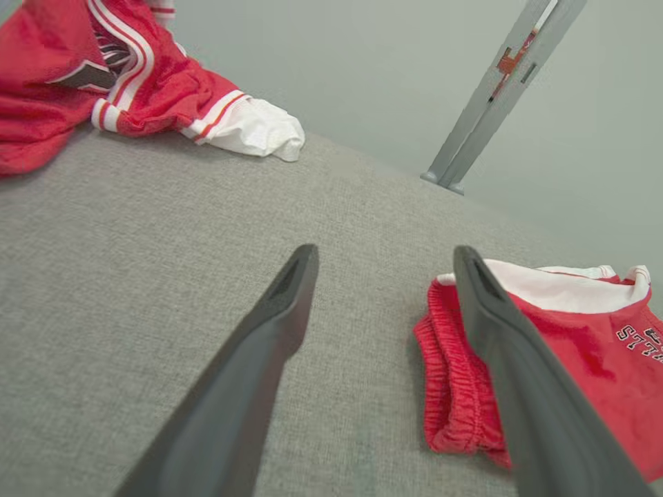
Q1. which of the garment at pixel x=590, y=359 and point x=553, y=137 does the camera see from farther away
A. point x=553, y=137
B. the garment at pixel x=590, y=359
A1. A

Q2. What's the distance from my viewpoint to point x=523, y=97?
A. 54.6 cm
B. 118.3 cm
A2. A

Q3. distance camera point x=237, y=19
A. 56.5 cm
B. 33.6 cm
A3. A

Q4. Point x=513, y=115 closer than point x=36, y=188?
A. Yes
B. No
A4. B

